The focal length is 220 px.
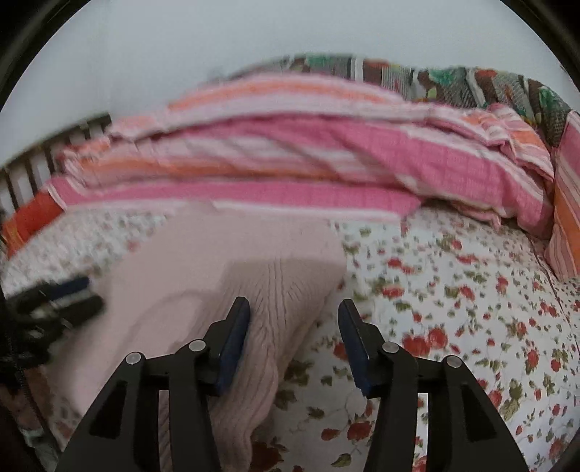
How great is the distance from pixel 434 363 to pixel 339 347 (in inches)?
3.45

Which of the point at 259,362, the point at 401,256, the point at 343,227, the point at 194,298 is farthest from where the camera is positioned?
the point at 343,227

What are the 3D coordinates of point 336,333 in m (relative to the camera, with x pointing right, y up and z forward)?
(0.032, -0.065, 0.158)

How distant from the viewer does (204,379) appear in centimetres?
6.3

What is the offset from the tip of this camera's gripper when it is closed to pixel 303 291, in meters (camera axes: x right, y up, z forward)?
(0.005, 0.009, 0.010)

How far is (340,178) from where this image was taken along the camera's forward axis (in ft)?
1.102

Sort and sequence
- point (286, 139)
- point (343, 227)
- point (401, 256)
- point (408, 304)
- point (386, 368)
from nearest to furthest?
point (386, 368)
point (408, 304)
point (401, 256)
point (343, 227)
point (286, 139)

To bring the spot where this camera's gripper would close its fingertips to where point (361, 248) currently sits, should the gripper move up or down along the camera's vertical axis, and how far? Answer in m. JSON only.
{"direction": "up", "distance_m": 0.035}

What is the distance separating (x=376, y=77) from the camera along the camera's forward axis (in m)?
0.338

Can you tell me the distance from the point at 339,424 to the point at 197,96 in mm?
546

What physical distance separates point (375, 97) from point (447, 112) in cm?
12.7

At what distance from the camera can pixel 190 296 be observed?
135 mm

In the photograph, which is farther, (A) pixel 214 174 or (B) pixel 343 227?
(A) pixel 214 174

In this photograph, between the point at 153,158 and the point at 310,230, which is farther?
the point at 153,158

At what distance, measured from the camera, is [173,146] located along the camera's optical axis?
1.222ft

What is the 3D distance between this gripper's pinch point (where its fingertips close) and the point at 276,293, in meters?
0.015

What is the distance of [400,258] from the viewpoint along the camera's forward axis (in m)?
0.228

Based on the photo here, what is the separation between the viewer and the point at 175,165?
389mm

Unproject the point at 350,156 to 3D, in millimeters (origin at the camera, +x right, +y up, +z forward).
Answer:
(82, 132, 300)

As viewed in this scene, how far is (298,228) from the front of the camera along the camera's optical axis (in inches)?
7.76

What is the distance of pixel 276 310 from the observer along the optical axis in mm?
121

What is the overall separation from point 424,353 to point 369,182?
10.50 inches

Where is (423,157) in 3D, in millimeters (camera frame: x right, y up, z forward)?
(185, 128, 264)

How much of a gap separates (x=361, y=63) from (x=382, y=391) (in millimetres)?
543

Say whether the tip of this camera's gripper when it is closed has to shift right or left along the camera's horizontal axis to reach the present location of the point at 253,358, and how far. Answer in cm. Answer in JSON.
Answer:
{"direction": "left", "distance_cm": 2.0}

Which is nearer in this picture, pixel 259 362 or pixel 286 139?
pixel 259 362

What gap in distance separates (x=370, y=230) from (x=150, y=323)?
10.11 inches
